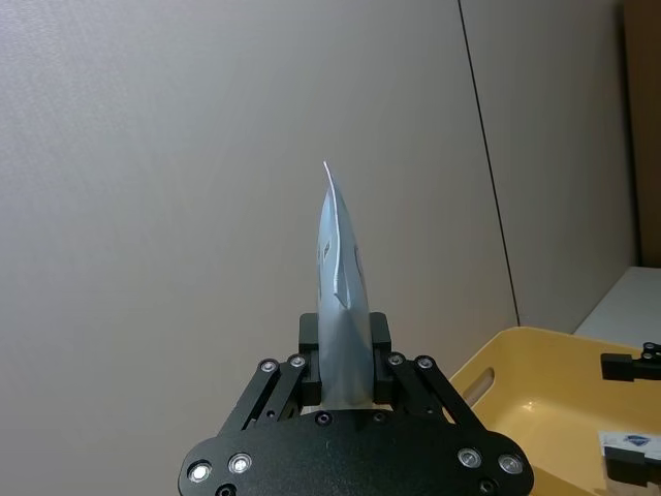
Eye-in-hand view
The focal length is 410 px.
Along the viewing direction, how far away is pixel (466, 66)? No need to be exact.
48 cm.
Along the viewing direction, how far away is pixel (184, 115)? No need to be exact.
29 cm.
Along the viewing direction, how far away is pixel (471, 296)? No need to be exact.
52 cm.
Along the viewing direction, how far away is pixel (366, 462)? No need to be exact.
11 cm.
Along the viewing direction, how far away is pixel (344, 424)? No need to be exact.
12 cm.
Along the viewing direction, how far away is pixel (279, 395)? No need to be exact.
14 cm.
